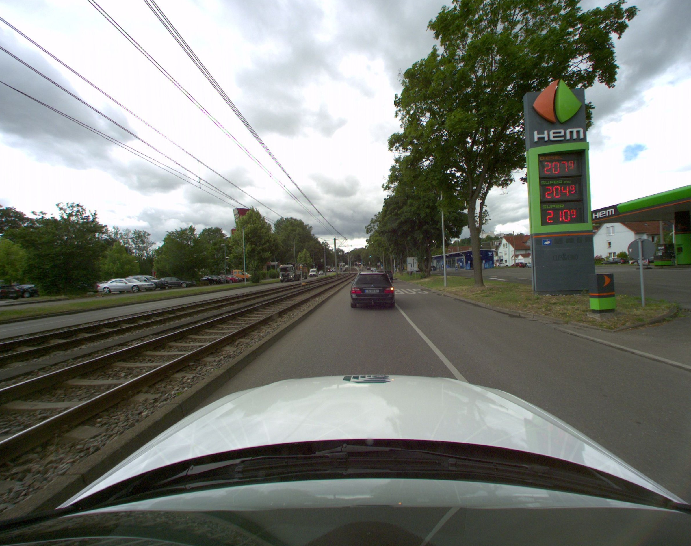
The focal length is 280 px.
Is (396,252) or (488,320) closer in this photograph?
(488,320)

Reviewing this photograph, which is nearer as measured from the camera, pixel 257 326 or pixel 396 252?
pixel 257 326

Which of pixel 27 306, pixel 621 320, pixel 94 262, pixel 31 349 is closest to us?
pixel 31 349

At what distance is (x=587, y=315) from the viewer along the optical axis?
7.02m

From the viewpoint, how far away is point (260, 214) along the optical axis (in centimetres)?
4493

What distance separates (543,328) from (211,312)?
35.4 ft

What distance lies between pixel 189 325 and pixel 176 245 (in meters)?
35.8

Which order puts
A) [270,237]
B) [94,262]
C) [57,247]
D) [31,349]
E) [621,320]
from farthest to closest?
[270,237], [94,262], [57,247], [621,320], [31,349]

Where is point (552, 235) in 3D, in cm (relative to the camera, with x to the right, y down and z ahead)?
(757, -135, 972)

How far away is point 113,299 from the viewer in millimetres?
20918

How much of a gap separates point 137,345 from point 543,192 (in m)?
12.9

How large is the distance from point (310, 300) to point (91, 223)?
22701 mm

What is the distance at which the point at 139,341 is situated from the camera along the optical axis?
661 cm

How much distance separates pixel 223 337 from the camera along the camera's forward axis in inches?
271

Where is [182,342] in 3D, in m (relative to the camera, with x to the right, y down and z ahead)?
(-3.60, 1.51, 6.49)

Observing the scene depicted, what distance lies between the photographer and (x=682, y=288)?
9.69m

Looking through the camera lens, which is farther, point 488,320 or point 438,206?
point 438,206

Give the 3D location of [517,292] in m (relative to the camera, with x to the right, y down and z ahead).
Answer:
(6.94, 0.78, 10.82)

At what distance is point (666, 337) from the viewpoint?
202 inches

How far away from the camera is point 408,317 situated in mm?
8849

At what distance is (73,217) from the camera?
2442 cm

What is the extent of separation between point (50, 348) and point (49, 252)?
22.6 metres

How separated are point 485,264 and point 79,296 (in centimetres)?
6326
